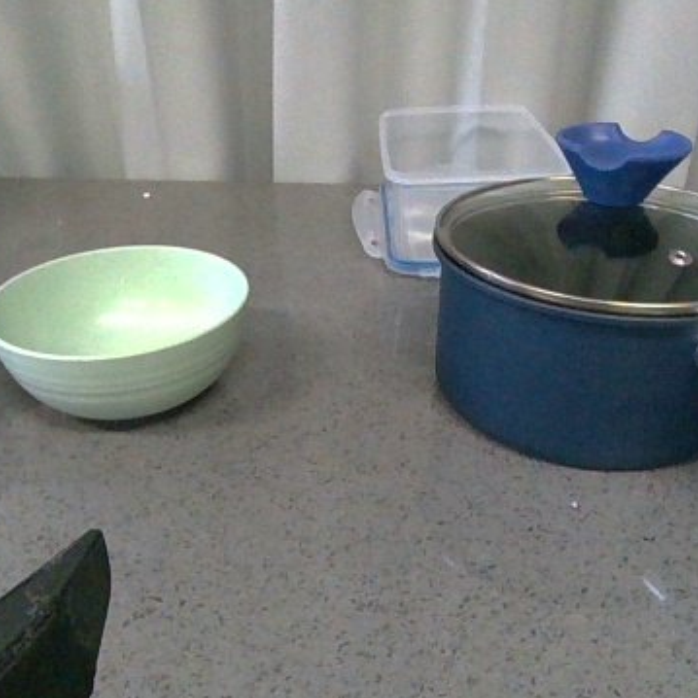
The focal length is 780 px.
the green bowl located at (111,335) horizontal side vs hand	left
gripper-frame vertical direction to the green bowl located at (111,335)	down
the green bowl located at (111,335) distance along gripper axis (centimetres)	33
